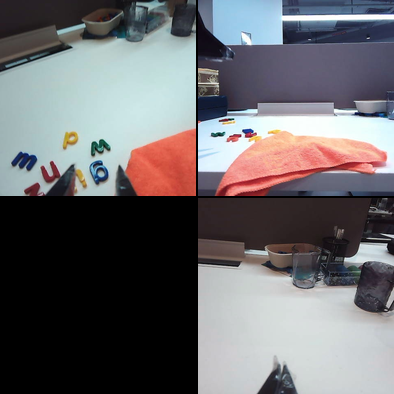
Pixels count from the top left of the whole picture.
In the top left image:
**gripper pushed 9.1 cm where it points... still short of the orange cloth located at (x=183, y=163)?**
Yep

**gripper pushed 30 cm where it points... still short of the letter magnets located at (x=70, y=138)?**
Nope

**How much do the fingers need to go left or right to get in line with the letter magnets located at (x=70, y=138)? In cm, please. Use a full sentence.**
With respect to the gripper tips, the lateral displacement of the letter magnets located at (x=70, y=138) is 6.8 cm left.

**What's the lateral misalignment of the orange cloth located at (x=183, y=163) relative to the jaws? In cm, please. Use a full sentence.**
The horizontal offset in the image from the tool tip to the orange cloth located at (x=183, y=163) is 10.6 cm right.

